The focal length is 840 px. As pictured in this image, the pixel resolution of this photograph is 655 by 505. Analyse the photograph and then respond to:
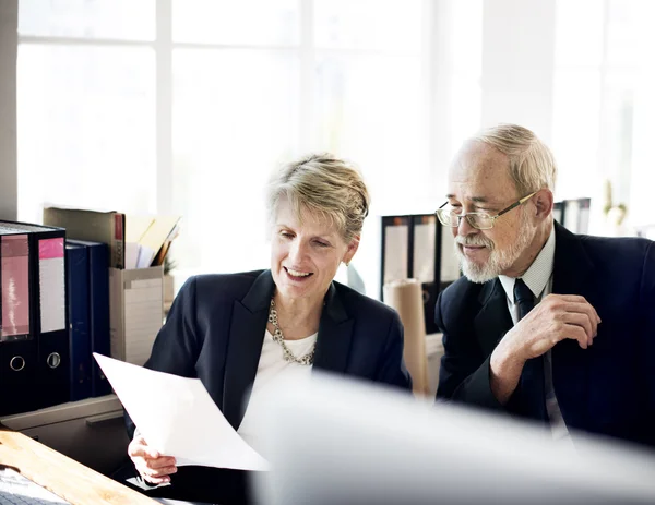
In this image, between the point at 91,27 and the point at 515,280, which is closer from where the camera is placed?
the point at 515,280

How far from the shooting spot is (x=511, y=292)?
6.03 feet

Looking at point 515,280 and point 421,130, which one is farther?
point 421,130

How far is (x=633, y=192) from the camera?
395 centimetres

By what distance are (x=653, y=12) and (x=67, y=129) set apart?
2775 mm

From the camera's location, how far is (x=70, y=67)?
2.45 metres

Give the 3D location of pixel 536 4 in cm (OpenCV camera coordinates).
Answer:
(82, -97, 328)

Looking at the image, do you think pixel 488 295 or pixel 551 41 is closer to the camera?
pixel 488 295

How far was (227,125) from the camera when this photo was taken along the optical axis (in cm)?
279

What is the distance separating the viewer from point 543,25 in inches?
131

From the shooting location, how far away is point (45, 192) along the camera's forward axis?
244 centimetres

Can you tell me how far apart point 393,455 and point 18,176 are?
159 cm

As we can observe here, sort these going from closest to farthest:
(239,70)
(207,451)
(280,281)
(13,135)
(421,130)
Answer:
(207,451) → (280,281) → (13,135) → (239,70) → (421,130)

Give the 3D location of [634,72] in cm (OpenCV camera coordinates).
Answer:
(141, -83, 385)

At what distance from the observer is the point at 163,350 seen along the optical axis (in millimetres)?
1811

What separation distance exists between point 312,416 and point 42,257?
0.83 metres

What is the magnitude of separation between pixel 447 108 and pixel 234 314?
69.7 inches

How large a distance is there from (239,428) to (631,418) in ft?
2.64

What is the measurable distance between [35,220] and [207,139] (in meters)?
0.63

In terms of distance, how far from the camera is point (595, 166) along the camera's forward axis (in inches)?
149

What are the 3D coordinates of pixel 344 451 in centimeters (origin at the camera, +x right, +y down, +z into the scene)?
(2, 27, 115)

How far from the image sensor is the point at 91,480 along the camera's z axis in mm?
1472

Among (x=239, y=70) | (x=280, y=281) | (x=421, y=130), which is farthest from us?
(x=421, y=130)
